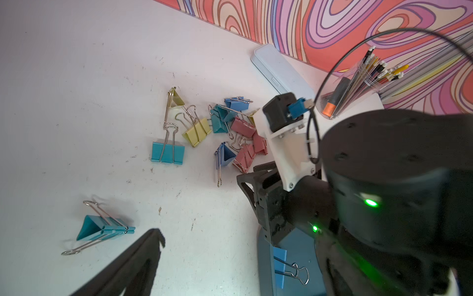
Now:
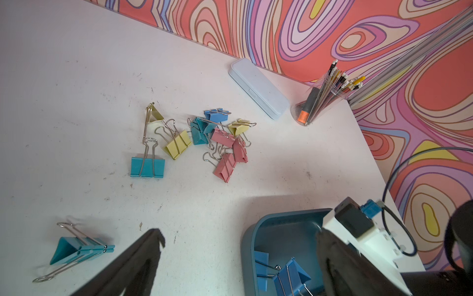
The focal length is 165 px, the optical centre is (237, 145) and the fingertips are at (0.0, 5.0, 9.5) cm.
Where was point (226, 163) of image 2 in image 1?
[245, 154]
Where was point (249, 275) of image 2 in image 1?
[267, 272]
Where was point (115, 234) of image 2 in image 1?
[135, 216]
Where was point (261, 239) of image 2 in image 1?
[279, 235]
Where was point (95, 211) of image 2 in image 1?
[117, 193]
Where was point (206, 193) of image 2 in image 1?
[224, 182]
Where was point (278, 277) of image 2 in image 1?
[296, 276]
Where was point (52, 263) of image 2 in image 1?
[78, 239]
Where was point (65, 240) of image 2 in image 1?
[90, 218]
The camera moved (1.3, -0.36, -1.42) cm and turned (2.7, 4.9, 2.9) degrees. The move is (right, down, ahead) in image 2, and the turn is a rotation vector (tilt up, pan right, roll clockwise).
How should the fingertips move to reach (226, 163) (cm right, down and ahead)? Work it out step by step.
Same point in image 1: (245, 154)
Lens distortion: small
With the camera's turn undone = (245, 154) rotated by (-2.7, -4.9, -2.9) degrees = (232, 162)
Shift in x = 232 − 226 = 6 px, too small to triangulate
Estimated depth ≈ 34.4 cm
Right of the camera ≈ -2.3 cm
Down from the camera ≈ 3.6 cm
From the fingertips = (right, down, depth) − fingertips = (-2.3, 3.6, 34.4) − (0.0, 5.0, 9.5) = (-2.3, -1.4, 24.9) cm
Between the fingers? no
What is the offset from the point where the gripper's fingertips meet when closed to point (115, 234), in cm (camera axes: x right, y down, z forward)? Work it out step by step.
Same point in image 1: (135, 216)
Lens distortion: small
With the camera's turn undone = (135, 216) rotated by (-2.7, -4.9, -2.9) degrees = (116, 236)
Shift in y = 236 − 234 = 2 px, too small to triangulate
Estimated depth ≈ 24.1 cm
Right of the camera ≈ -17.8 cm
Down from the camera ≈ 12.2 cm
From the fingertips = (right, down, depth) − fingertips = (-17.8, 12.2, 24.1) − (0.0, 5.0, 9.5) = (-17.8, 7.2, 14.6) cm
Between the fingers? no
